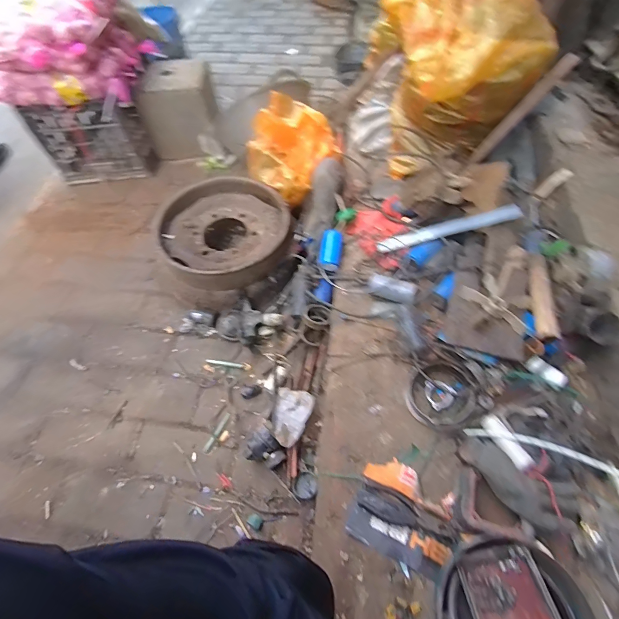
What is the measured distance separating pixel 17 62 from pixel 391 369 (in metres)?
1.413

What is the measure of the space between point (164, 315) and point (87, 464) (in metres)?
0.429

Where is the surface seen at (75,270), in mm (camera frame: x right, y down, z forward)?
(-794, -132, 1245)

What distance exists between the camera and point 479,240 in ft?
3.024

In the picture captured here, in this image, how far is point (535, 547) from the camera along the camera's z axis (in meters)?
0.533

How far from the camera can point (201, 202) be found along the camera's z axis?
1.186m

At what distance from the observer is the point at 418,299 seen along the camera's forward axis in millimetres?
842

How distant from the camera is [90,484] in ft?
2.830

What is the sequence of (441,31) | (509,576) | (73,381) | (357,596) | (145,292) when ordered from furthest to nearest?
(145,292) → (73,381) → (441,31) → (357,596) → (509,576)

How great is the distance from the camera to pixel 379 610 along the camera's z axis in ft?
1.851

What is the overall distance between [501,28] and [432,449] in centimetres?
85.5

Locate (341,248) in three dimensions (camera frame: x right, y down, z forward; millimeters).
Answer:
(88, -168, 1010)

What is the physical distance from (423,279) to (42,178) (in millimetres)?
1657

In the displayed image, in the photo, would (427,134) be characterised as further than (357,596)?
Yes

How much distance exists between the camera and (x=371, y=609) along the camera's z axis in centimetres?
56.7

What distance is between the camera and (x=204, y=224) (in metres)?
1.160

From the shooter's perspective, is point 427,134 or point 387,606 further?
point 427,134

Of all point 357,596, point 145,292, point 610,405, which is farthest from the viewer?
point 145,292

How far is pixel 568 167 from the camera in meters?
0.926

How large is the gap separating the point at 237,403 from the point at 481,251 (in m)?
0.713

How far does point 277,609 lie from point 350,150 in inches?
51.38

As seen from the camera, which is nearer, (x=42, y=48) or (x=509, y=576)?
(x=509, y=576)

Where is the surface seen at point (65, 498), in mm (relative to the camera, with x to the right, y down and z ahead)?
(-565, 438, 846)
